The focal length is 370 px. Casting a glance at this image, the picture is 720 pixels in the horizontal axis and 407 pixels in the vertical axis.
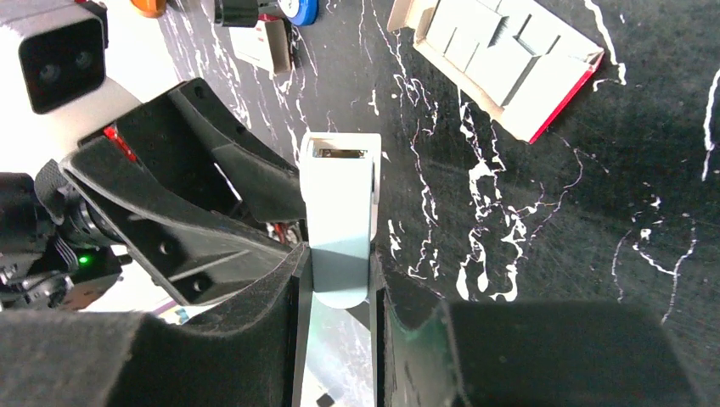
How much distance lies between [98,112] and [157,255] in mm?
83

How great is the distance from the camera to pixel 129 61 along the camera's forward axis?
58.9 cm

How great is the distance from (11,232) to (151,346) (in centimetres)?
23.8

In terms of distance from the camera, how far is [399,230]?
26.8cm

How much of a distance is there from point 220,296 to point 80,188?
8.6 cm

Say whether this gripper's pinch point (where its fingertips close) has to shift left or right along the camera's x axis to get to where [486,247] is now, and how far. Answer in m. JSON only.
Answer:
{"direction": "right", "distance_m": 0.078}

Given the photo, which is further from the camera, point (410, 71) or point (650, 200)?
point (410, 71)

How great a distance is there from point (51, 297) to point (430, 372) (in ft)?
1.06

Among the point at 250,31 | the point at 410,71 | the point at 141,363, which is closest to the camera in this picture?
the point at 141,363

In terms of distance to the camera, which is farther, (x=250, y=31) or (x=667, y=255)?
(x=250, y=31)

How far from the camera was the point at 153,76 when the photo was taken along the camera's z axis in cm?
61.4

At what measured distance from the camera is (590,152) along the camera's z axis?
5.46 inches

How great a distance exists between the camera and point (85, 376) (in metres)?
0.03

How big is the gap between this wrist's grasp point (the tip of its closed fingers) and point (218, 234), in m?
0.07

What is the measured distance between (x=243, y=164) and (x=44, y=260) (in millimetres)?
157

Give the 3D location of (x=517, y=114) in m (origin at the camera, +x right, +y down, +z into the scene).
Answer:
(0.058, -0.034, 0.137)

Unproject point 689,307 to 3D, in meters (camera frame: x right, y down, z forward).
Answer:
(0.121, 0.037, 0.135)

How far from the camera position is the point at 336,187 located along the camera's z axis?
0.396 ft

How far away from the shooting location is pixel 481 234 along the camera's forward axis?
0.20 metres

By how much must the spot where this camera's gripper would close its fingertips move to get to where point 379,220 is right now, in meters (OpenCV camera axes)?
(0.023, -0.007, 0.135)

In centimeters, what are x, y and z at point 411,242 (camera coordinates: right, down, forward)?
(3.6, 2.5, 26.2)

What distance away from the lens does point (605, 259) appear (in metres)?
0.15

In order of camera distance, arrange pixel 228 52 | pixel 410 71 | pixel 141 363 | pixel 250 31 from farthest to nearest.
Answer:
1. pixel 228 52
2. pixel 250 31
3. pixel 410 71
4. pixel 141 363

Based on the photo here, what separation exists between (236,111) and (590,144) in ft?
1.28

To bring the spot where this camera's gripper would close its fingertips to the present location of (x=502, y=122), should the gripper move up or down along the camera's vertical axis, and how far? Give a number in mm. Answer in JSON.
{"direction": "up", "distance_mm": 50}

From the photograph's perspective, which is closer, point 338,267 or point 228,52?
point 338,267

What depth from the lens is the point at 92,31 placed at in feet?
0.57
